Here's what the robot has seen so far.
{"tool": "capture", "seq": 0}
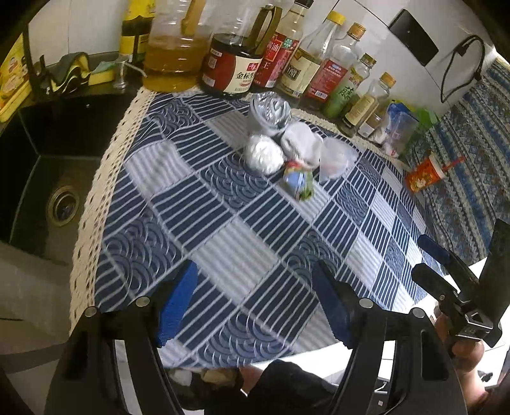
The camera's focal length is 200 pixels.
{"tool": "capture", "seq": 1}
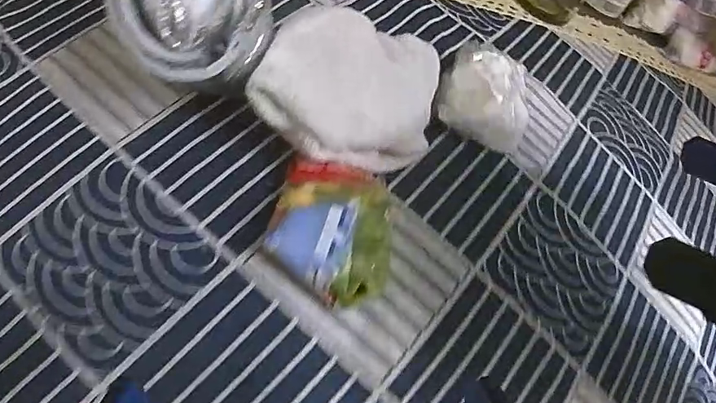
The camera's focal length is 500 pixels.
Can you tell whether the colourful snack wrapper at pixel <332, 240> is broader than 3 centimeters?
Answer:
Yes
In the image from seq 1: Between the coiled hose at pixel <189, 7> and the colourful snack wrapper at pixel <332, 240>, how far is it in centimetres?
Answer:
9.9 centimeters
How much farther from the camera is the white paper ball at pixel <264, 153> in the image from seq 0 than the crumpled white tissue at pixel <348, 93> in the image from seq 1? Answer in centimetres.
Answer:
5.6 centimeters
